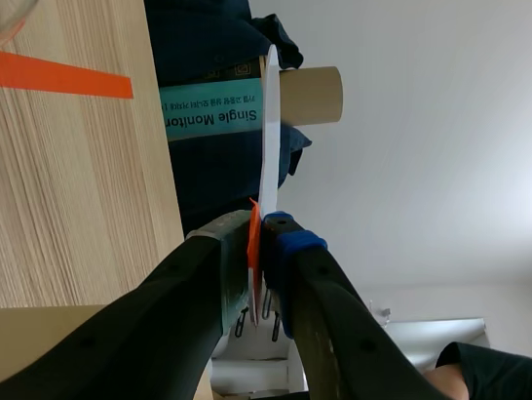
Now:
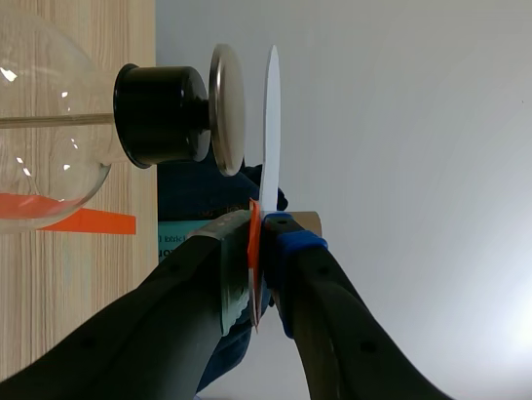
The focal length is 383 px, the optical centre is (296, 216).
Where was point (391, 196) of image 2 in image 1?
[420, 50]
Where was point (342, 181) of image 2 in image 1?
[364, 35]
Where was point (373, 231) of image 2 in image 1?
[399, 93]
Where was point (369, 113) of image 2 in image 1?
out of view
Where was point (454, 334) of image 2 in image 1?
[480, 198]
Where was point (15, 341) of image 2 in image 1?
[12, 214]
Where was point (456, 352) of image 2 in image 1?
[480, 216]
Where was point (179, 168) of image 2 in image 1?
[174, 20]
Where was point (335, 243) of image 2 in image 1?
[358, 109]
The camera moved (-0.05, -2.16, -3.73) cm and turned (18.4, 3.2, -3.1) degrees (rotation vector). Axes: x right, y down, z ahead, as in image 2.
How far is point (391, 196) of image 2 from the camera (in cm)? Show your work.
Match in image 1: (420, 50)
Lens distortion: small
With the camera's turn undone = (420, 50) rotated by (-18.4, -3.2, 3.1) degrees = (393, 189)
Disparity in y = 189 − 196 = -7 px, too small to triangulate
Depth ≈ 109.7 cm
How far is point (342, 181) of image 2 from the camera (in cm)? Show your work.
Match in image 1: (364, 35)
Lens distortion: small
With the camera's turn undone = (364, 35) rotated by (-18.4, -3.2, 3.1) degrees = (343, 173)
Disparity in y = 173 − 181 = -8 px, too small to triangulate
Depth ≈ 106.5 cm
